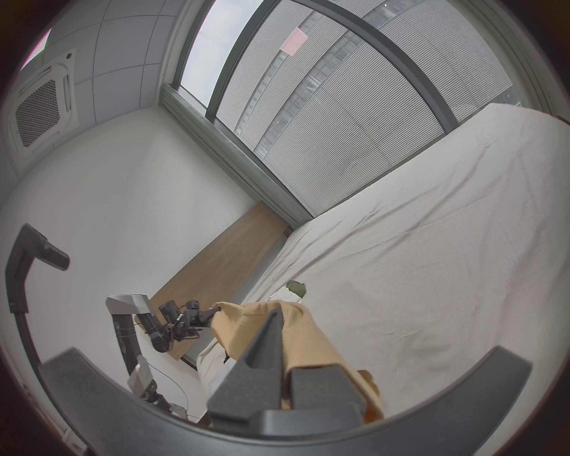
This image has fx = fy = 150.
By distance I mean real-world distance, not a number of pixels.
[INFO] range the point at (177, 269) to the point at (241, 292): 515 mm
[INFO] range to the point at (211, 193): 1390 mm
[INFO] point-to-point distance the point at (341, 130)–the point at (399, 179): 592 mm
